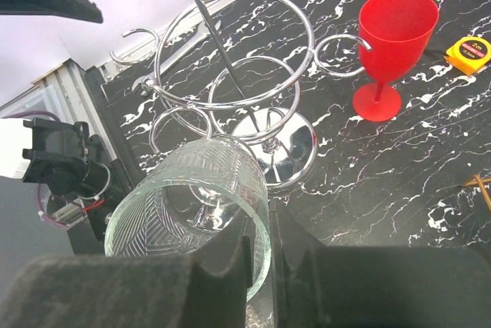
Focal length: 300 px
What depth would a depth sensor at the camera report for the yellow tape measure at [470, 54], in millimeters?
~460mm
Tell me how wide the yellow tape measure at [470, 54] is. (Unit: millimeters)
~60mm
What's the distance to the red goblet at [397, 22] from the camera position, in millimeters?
~369mm
